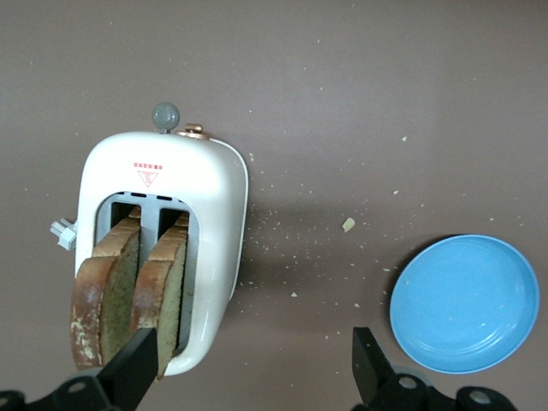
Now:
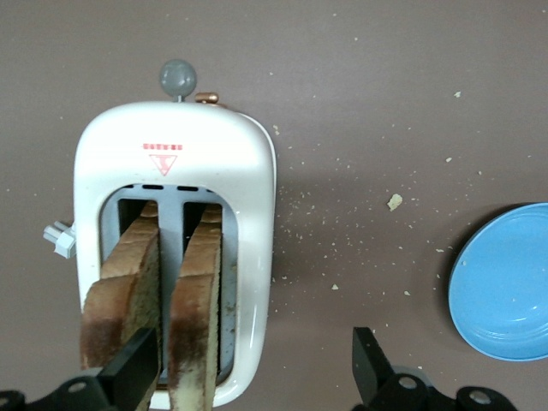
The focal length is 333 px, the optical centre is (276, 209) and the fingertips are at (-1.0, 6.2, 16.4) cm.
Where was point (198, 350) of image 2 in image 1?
[153, 311]
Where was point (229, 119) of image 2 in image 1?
[200, 149]
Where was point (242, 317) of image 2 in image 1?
[198, 301]
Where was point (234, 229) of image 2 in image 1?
[196, 231]
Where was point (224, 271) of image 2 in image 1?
[187, 263]
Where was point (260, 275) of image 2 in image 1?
[215, 269]
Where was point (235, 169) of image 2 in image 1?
[200, 186]
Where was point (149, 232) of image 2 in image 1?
[132, 228]
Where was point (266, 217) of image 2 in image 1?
[224, 225]
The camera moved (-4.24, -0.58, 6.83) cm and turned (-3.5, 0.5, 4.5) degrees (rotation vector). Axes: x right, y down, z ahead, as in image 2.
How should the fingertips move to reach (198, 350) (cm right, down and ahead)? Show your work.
Match in image 1: (153, 311)
Lens distortion: small
Without the rotation = (153, 311) rotated by (3.5, -0.5, -4.5) degrees = (159, 299)
Shift in y = 299 - 350 = -51 px
Pixels from centre = 299 - 209 = 90 px
Depth = (focal length * move down - pixels from centre * move ahead) / shift = (333 * (-0.58) - 90 * 6.83) / (-51) = (-193.14 - 614.7) / (-51) = -807.84 / (-51) = 15.8 cm
Right of the camera = (x - centre x) * depth / focal length = (198 - 276) * 15.8 / 333 = -3.7 cm
Down from the camera = (y - centre y) * depth / focal length = (350 - 209) * 15.8 / 333 = 6.7 cm
Offset = (right, down, depth) - fingertips = (-3.7, 6.7, 15.8) - (-1.0, 6.2, 16.4) = (-2.7, 0.5, -0.6) cm
Between the fingers? maybe
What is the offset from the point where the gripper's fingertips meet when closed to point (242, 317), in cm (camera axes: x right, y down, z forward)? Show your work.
Match in image 1: (198, 301)
Lens distortion: small
Without the rotation = (198, 301) rotated by (3.5, -0.5, -4.5) degrees = (203, 285)
Shift in x = 203 - 242 = -39 px
Pixels from centre = 203 - 276 = -73 px
Depth = (focal length * move right - pixels from centre * move ahead) / shift = (333 * (-4.24) - (-73) * 6.83) / (-39) = (-1411.92 - (-498.59)) / (-39) = -913.33 / (-39) = 23.4 cm
Right of the camera = (x - centre x) * depth / focal length = (242 - 276) * 23.4 / 333 = -2.4 cm
Down from the camera = (y - centre y) * depth / focal length = (317 - 209) * 23.4 / 333 = 7.6 cm
Offset = (right, down, depth) - fingertips = (-2.4, 7.6, 23.4) - (-1.0, 6.2, 16.4) = (-1.4, 1.4, 7.0) cm
Between the fingers? no
